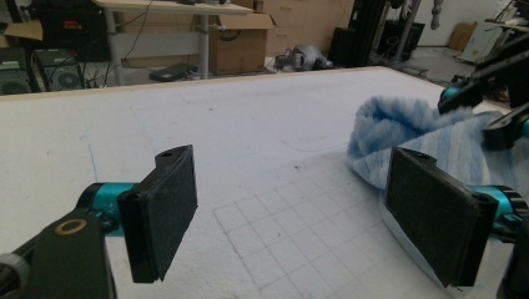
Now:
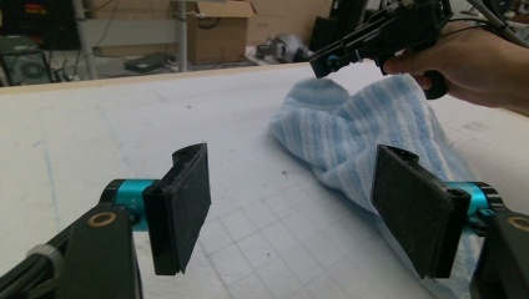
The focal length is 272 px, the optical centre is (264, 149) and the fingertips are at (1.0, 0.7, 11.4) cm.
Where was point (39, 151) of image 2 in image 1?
[83, 143]
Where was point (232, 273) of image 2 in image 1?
[247, 247]
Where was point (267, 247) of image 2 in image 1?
[278, 228]
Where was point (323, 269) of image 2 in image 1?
[328, 249]
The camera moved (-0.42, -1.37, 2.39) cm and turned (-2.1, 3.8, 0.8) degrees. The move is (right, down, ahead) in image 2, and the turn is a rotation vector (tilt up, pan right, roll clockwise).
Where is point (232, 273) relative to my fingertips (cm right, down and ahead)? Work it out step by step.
Same point in image 1: (247, 247)
Lens distortion: small
Without the rotation = (247, 247) rotated by (2.1, -3.8, -0.8) degrees = (230, 237)
Disparity in y = 237 - 273 = -36 px
Pixels from centre = 237 - 149 = 88 px
Depth = (focal length * move down - pixels from centre * move ahead) / disparity = (272 * (-1.37) - 88 * 2.39) / (-36) = (-372.64 - 210.32) / (-36) = -582.96 / (-36) = 16.2 cm
Right of the camera = (x - centre x) * depth / focal length = (232 - 264) * 16.2 / 272 = -1.9 cm
Down from the camera = (y - centre y) * depth / focal length = (273 - 149) * 16.2 / 272 = 7.4 cm
Offset = (right, down, depth) - fingertips = (-1.9, 7.4, 16.2) - (1.0, 0.7, 11.4) = (-2.9, 6.7, 4.8) cm
Between the fingers? no
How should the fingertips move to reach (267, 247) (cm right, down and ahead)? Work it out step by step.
Same point in image 1: (278, 228)
Lens distortion: small
Without the rotation = (278, 228) rotated by (2.1, -3.8, -0.8) degrees = (261, 217)
Disparity in y = 217 - 247 = -30 px
Pixels from centre = 217 - 149 = 68 px
Depth = (focal length * move down - pixels from centre * move ahead) / disparity = (272 * (-1.37) - 68 * 2.39) / (-30) = (-372.64 - 162.52) / (-30) = -535.16 / (-30) = 17.8 cm
Right of the camera = (x - centre x) * depth / focal length = (267 - 264) * 17.8 / 272 = 0.2 cm
Down from the camera = (y - centre y) * depth / focal length = (247 - 149) * 17.8 / 272 = 6.4 cm
Offset = (right, down, depth) - fingertips = (0.2, 6.4, 17.8) - (1.0, 0.7, 11.4) = (-0.8, 5.7, 6.4) cm
Between the fingers? no
